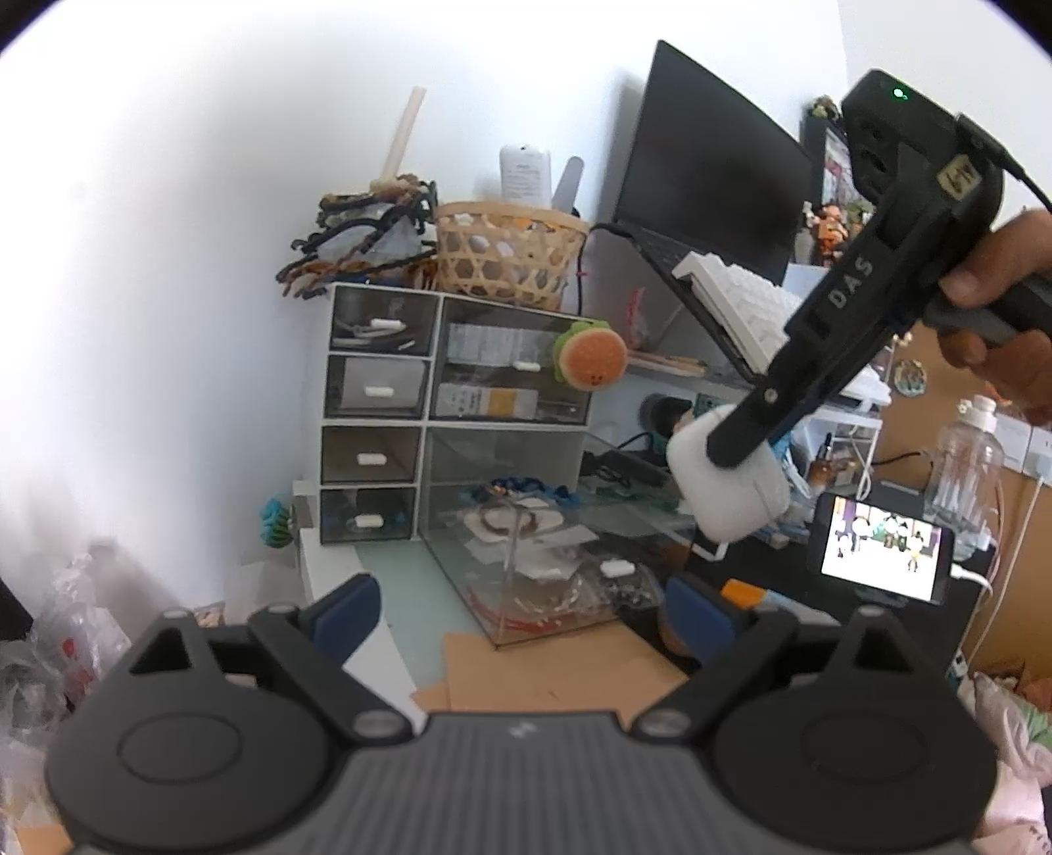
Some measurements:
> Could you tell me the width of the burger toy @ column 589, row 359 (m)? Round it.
0.06
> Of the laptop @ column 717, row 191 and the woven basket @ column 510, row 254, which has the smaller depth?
woven basket
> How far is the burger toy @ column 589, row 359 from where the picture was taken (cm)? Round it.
36
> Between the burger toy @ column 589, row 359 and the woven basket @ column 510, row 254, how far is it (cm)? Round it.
10
